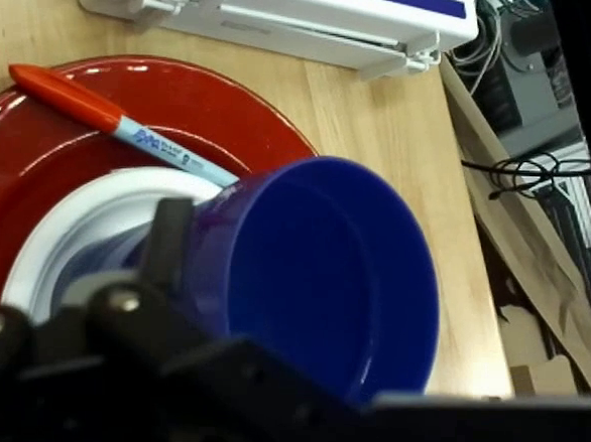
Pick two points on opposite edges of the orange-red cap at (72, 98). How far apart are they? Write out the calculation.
Real size ≈ 5.2 cm
Opposite edges: (9, 66), (119, 123)
Size in the image = √((119 - 9)² + (123 - 66)²) = 124 px
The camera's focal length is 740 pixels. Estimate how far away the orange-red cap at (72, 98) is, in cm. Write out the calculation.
Distance = focal length · real size / size in the image = 740 · 5.2 / 124 = 31.0 cm
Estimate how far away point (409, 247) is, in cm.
25.7
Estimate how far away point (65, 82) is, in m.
0.313
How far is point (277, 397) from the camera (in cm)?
8.7
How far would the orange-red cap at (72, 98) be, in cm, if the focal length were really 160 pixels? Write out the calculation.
Distance = focal length · real size / size in the image = 160 · 5.2 / 124 = 6.7 cm
